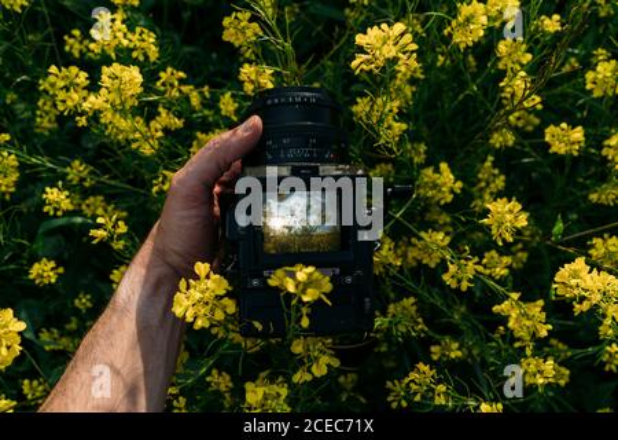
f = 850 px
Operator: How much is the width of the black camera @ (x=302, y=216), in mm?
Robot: approximately 106 millimeters
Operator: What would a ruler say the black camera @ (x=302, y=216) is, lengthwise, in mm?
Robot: approximately 175 millimeters
